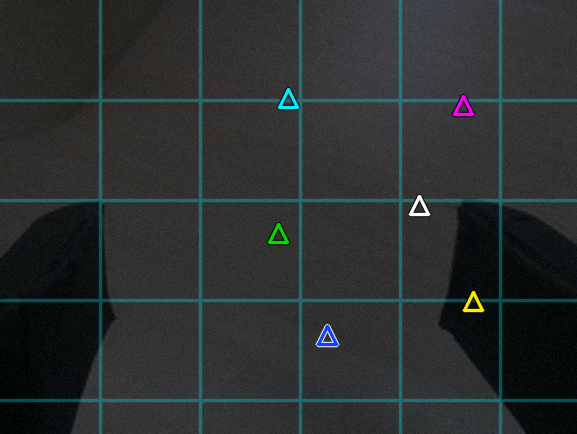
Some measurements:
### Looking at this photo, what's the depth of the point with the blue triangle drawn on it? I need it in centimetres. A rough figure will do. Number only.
16

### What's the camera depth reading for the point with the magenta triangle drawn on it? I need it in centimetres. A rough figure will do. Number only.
21

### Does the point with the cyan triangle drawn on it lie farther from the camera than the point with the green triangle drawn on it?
Yes

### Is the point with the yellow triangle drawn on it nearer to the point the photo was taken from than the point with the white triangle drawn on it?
Yes

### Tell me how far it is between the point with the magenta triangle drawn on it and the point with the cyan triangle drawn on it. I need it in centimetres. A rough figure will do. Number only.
6

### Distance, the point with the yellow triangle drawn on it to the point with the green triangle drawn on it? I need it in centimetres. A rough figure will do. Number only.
9

